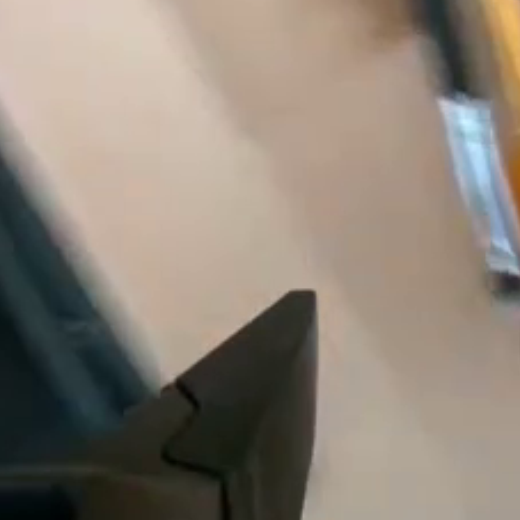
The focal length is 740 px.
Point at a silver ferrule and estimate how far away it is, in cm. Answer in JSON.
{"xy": [468, 111], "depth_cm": 12.9}
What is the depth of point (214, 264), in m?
0.147
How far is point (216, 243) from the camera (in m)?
0.146
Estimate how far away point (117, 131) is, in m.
0.147
